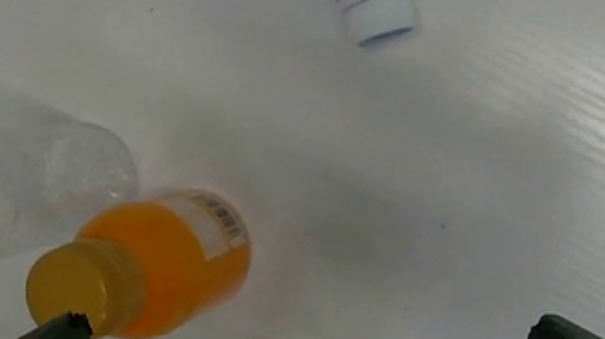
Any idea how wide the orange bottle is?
~2.4 inches
